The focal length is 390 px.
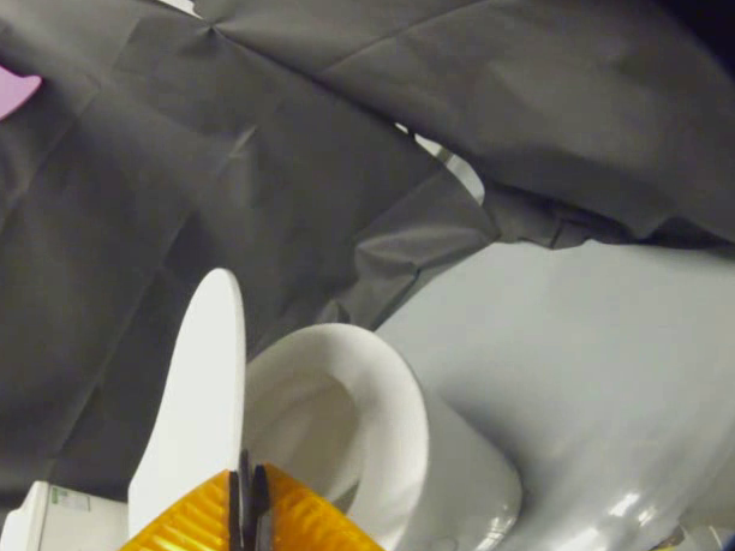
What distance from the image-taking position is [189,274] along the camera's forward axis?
87.9 centimetres

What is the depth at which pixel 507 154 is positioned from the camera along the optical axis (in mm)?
616

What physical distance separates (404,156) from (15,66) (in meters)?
0.98

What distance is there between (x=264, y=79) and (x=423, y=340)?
31.32 inches

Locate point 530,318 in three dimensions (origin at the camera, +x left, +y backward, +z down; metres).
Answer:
(-0.342, -0.742, 0.087)

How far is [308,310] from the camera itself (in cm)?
110.7

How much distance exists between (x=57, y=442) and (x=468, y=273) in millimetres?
1261

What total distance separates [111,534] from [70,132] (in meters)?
0.94

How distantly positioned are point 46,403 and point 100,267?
1.527 ft

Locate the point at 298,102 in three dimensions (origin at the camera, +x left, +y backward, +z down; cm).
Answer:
(12.3, -78.8, -45.2)

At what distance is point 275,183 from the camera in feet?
2.96

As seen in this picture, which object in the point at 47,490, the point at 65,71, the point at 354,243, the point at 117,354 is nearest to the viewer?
the point at 47,490

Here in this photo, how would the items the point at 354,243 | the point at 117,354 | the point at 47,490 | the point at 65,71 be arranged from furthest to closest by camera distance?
the point at 354,243 → the point at 117,354 → the point at 65,71 → the point at 47,490

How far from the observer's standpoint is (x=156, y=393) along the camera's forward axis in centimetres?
89.3

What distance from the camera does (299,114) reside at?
0.81 meters

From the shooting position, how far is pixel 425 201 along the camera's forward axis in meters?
0.97

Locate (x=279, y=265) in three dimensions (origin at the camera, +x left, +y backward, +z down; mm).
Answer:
(232, -1010, -30)

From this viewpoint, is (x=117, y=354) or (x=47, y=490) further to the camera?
(x=117, y=354)

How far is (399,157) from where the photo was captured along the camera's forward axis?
0.90 meters

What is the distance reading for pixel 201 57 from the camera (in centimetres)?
67.2

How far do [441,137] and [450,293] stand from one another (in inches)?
18.35

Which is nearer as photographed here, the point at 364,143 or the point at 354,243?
the point at 364,143
